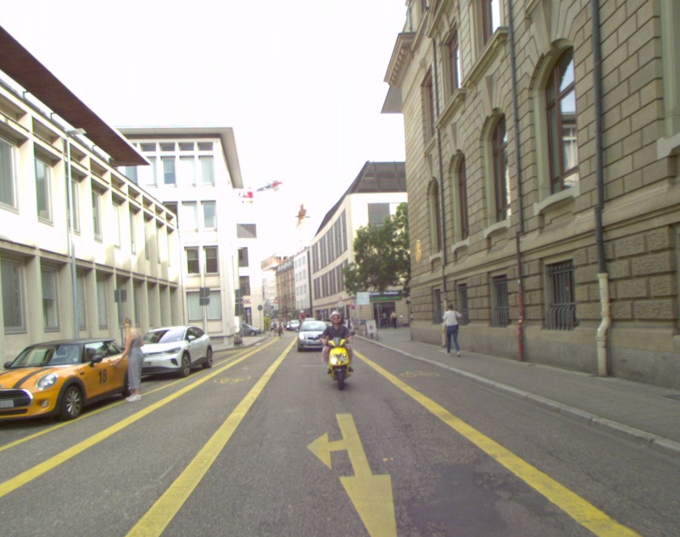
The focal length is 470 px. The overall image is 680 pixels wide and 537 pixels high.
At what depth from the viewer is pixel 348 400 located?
31.0 feet

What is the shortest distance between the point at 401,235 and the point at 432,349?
32.6 meters

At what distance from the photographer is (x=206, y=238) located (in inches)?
1333

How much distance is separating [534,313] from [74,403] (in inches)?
425

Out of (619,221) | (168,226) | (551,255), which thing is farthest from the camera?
(168,226)

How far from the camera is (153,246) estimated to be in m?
26.6

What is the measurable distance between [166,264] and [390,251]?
1040 inches

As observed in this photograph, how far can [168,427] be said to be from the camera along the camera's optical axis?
24.8ft

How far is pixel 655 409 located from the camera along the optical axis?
702 cm

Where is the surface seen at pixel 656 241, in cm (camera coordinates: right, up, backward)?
(525, 41, -811)

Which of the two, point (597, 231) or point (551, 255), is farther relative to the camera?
point (551, 255)

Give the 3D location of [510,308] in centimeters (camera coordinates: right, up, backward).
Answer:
(492, -122, -1377)

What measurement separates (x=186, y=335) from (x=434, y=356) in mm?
8981

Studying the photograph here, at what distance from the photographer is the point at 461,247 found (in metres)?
18.1

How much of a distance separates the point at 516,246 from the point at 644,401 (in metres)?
6.70

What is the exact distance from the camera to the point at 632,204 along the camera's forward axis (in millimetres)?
8844

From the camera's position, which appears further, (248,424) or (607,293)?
(607,293)

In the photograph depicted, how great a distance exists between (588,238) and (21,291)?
15680 mm

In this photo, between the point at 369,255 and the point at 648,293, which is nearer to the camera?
the point at 648,293

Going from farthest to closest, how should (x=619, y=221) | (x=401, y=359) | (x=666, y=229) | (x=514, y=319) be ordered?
1. (x=401, y=359)
2. (x=514, y=319)
3. (x=619, y=221)
4. (x=666, y=229)

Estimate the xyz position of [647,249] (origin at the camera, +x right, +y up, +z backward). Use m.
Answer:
(5.27, 0.29, -8.38)

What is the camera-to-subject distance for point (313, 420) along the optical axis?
759 cm

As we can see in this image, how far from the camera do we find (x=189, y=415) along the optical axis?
851cm
